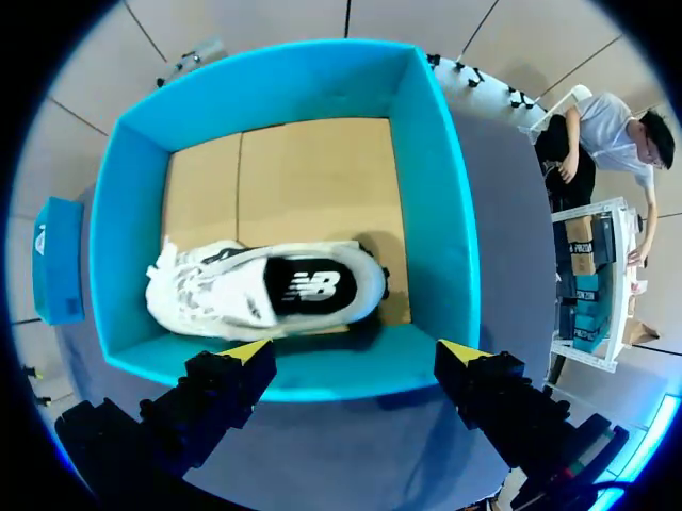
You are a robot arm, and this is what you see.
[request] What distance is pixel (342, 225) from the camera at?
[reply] 26.5 cm.
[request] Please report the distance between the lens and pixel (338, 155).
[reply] 26.4 cm.
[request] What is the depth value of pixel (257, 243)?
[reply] 25.7 cm.
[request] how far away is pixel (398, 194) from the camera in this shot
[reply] 27.1 cm.
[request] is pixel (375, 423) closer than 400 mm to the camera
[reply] Yes.
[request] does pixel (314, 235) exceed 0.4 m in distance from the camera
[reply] No.
